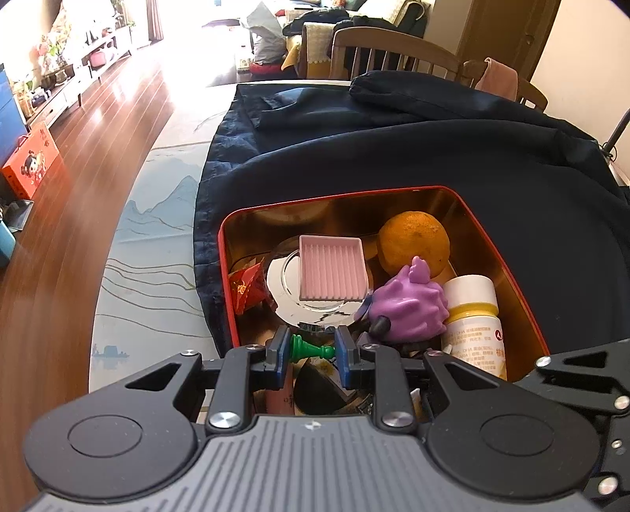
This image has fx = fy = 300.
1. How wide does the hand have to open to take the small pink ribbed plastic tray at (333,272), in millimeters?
Approx. 42mm.
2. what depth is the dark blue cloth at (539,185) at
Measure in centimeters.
Approx. 34.8cm.
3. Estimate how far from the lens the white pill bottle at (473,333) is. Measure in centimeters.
Approx. 16.0cm.
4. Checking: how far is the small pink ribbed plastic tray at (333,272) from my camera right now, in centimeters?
Approx. 18.5cm.
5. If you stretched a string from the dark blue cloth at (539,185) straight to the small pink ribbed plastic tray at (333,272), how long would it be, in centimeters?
Approx. 39.9cm.
